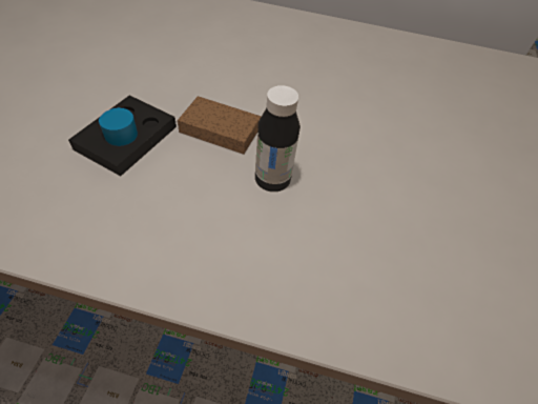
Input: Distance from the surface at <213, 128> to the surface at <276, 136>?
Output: 124 millimeters
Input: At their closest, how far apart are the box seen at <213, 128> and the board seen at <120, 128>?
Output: 8 millimeters
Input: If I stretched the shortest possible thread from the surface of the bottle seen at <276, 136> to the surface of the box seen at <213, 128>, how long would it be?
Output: 29 millimeters
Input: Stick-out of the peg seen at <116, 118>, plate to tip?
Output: 25 millimeters
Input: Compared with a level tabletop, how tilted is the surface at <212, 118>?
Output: 0°
